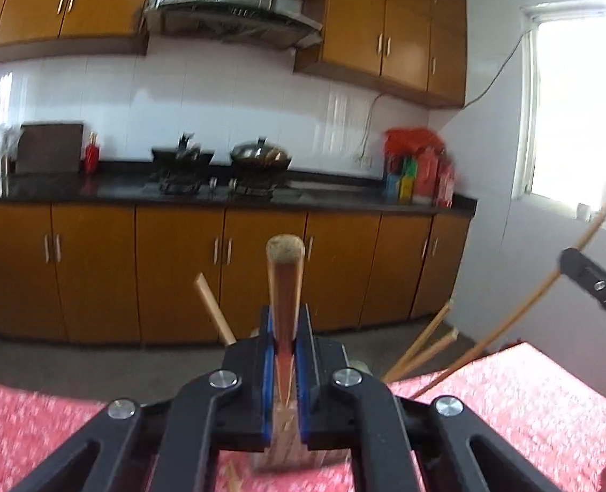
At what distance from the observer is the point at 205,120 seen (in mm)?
1670

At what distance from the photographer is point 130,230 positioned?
3.890ft

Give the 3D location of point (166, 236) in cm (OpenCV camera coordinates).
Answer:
(-55.2, -3.8, 125.3)

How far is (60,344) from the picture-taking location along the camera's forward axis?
122.8 centimetres

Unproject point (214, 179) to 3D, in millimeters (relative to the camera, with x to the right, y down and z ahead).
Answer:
(-408, -307, 1472)

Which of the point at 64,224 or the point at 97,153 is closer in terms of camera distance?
the point at 64,224

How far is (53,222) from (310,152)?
1477mm

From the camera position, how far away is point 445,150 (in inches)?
82.59

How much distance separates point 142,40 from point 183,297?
124.4cm

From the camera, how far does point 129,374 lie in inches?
47.43

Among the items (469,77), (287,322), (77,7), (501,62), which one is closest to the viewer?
(287,322)

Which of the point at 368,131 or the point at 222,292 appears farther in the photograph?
the point at 368,131

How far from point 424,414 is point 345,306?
1.694 metres

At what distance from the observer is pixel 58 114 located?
1324mm

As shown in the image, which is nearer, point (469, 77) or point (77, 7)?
point (77, 7)

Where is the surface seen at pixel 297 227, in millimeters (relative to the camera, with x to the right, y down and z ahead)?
(-22, -85, 1470)

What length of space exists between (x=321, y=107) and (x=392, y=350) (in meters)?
1.490

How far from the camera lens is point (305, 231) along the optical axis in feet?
4.899

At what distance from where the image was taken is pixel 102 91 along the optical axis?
1.393 m

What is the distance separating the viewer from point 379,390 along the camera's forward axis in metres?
0.074

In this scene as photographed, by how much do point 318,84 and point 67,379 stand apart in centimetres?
207.5

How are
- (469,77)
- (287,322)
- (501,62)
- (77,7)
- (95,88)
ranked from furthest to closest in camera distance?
1. (469,77)
2. (501,62)
3. (95,88)
4. (77,7)
5. (287,322)

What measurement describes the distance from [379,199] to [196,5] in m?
1.400
